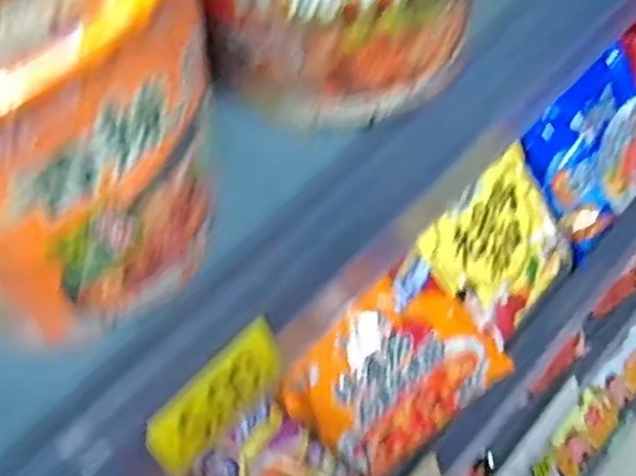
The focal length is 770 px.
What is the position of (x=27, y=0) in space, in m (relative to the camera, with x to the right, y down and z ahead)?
(-0.055, -0.045, 0.149)

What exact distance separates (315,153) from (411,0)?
0.071 metres

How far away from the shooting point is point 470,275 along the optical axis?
595mm

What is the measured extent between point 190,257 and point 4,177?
0.269ft

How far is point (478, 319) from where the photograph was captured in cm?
59.6

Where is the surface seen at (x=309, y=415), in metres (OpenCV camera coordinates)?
(-0.006, 0.124, 0.540)

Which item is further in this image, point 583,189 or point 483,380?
point 583,189

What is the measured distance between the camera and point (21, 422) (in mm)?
242

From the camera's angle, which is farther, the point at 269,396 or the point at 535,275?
the point at 535,275

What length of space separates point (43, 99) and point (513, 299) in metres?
0.502

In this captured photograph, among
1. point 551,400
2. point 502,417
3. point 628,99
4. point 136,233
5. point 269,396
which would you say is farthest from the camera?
point 551,400

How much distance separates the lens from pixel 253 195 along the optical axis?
10.90 inches

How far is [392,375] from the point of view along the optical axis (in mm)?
540

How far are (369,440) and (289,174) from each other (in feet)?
0.989

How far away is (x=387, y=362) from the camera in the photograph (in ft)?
1.766

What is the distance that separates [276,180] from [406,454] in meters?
0.331

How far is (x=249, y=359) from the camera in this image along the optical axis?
0.257 metres

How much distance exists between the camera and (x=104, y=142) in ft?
0.601

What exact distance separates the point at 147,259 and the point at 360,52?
3.91 inches

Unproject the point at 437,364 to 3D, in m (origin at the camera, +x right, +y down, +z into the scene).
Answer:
(0.086, 0.091, 0.553)

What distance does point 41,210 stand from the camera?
185mm

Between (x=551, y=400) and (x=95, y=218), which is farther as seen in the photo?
(x=551, y=400)

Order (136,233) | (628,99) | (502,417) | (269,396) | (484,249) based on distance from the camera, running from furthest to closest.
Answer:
(502,417) > (628,99) > (484,249) > (269,396) > (136,233)
